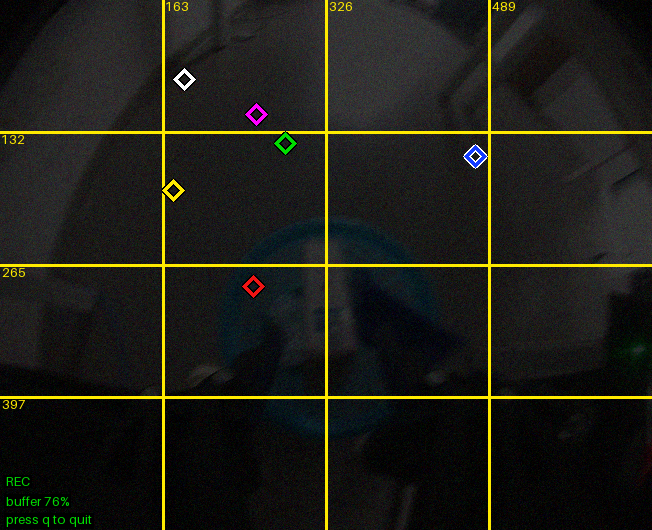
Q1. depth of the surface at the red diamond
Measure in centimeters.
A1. approximately 31.0 centimeters

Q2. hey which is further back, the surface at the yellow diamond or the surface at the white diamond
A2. the surface at the white diamond

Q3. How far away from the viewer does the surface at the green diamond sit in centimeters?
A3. approximately 60.4 centimeters

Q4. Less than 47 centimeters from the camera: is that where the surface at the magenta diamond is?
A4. no

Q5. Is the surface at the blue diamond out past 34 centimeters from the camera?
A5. yes

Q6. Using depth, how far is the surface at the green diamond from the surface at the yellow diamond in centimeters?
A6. approximately 32.0 centimeters

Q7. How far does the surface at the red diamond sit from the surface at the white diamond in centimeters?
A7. approximately 86.3 centimeters

